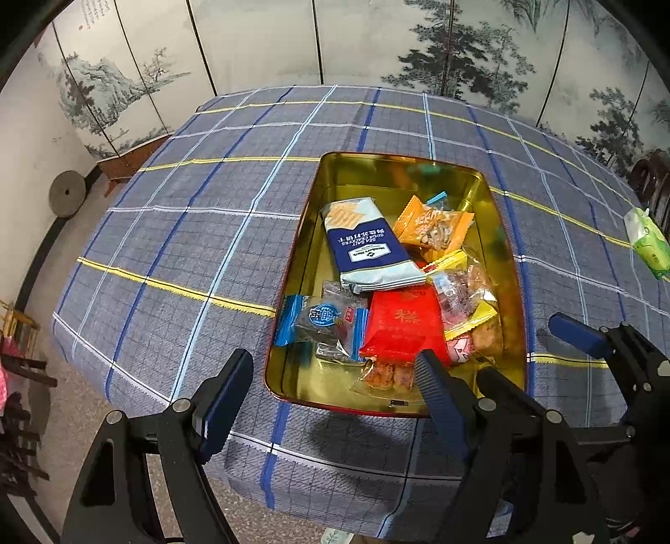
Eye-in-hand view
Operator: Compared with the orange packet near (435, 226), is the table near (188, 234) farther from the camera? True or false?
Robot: True
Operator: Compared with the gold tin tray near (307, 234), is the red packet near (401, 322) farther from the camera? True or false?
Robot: False
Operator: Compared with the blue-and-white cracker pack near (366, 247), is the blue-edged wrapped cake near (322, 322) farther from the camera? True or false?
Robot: False
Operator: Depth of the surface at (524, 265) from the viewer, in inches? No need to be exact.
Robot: Around 9 inches
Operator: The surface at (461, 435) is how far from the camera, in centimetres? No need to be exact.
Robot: Around 6 centimetres
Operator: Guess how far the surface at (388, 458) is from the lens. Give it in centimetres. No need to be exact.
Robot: Around 16 centimetres
